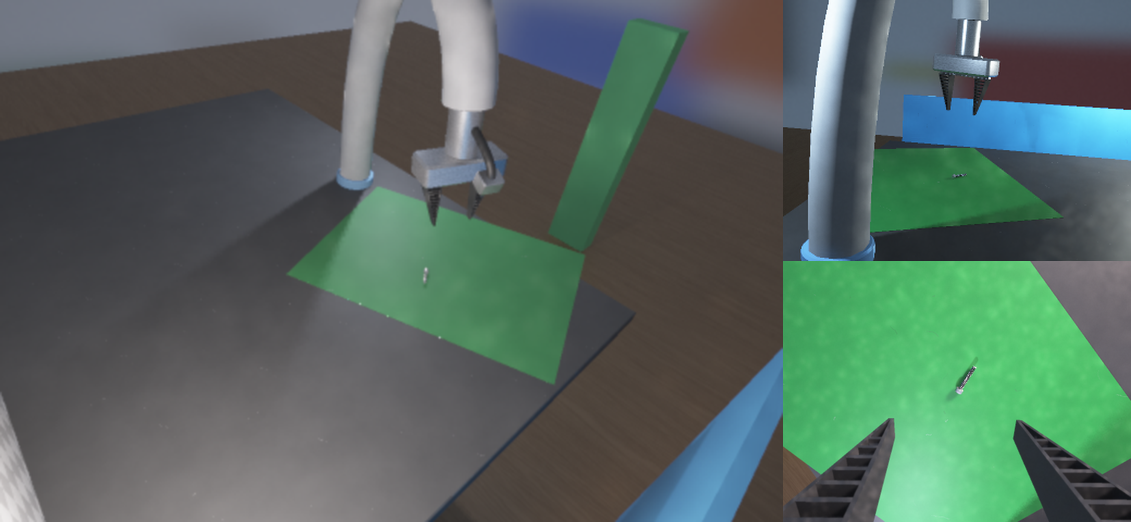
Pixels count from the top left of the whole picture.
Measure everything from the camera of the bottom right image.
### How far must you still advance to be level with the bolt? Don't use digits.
one hundred thirty-seven millimetres

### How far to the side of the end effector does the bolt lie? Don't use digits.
right by twenty-three millimetres

